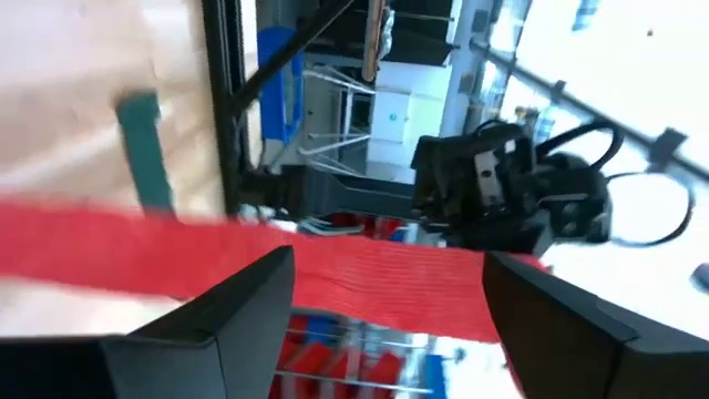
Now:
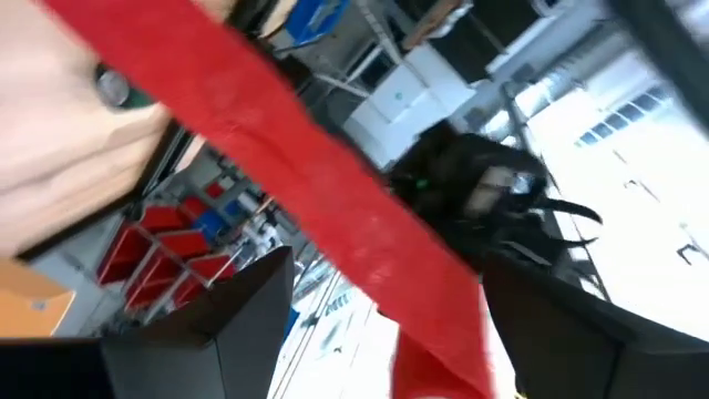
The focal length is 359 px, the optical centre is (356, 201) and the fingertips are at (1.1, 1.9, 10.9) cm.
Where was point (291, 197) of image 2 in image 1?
[334, 299]
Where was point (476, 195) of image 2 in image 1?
[483, 183]
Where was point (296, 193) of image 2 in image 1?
[335, 294]
